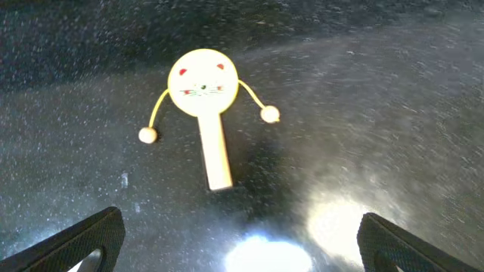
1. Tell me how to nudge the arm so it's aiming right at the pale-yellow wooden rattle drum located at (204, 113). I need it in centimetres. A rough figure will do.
left 3; up 1
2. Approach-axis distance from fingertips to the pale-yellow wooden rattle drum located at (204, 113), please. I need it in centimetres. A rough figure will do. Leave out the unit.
8
